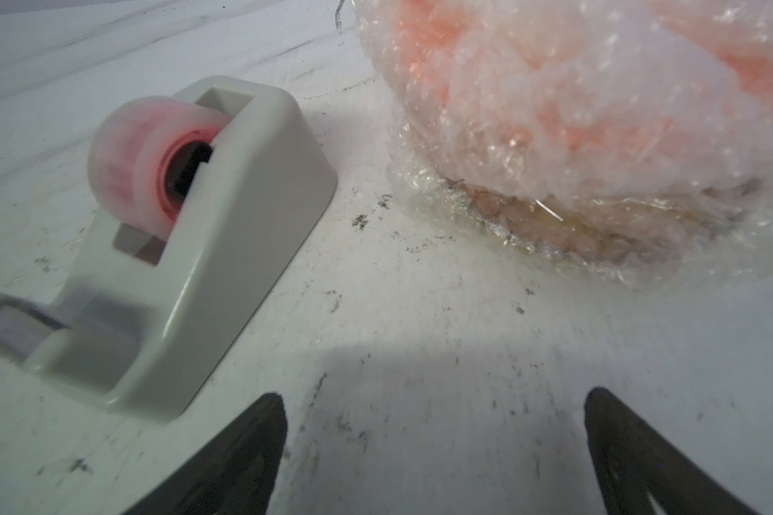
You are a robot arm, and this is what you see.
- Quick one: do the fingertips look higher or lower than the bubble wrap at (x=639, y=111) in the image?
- Lower
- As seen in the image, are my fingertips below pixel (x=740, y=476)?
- No
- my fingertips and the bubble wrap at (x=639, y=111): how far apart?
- Approximately 97 mm
